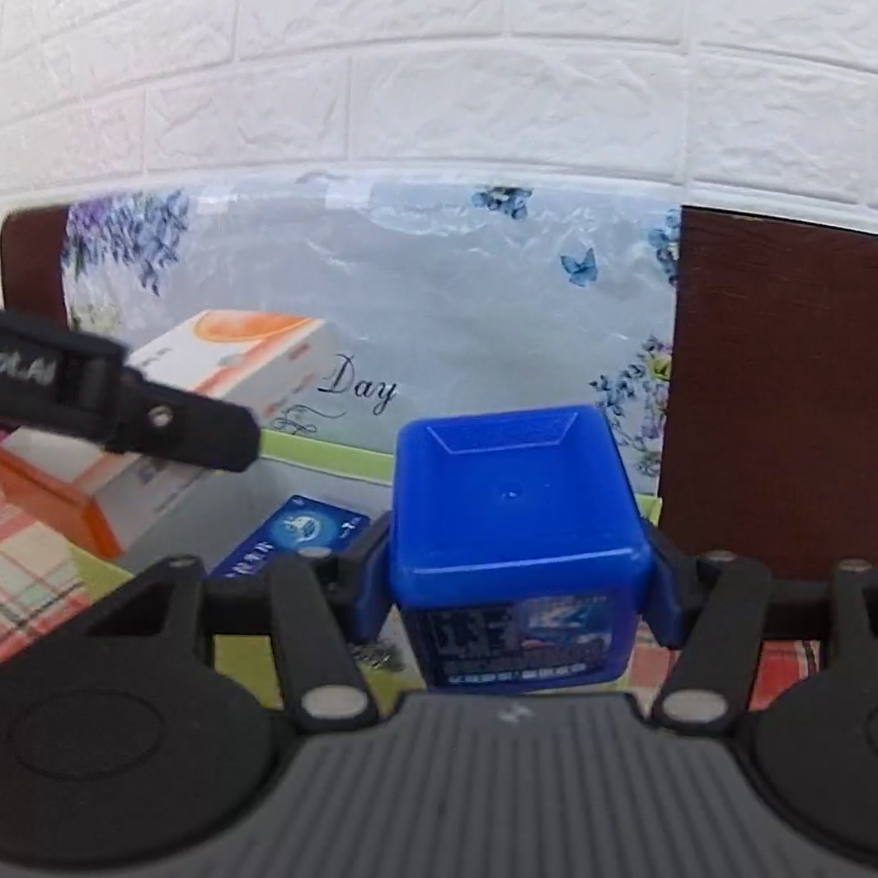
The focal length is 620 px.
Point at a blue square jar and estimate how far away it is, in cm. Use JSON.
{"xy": [555, 619], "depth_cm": 10.7}
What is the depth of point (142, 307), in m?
0.399
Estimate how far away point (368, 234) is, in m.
0.336
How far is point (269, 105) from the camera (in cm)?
35.6
